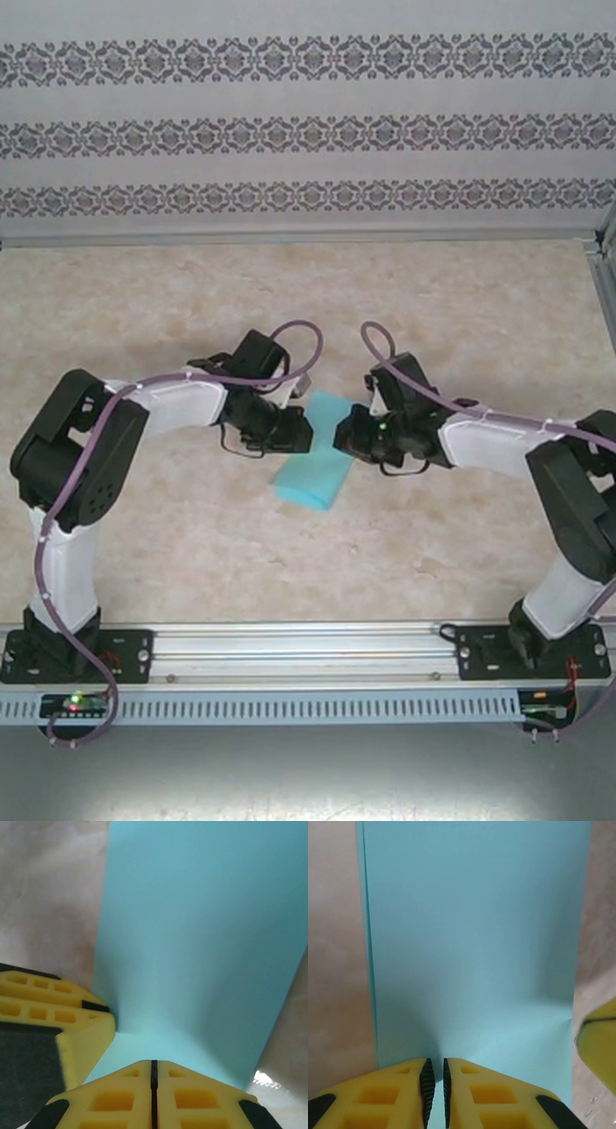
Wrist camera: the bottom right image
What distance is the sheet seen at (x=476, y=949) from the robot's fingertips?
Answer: 4.7 cm
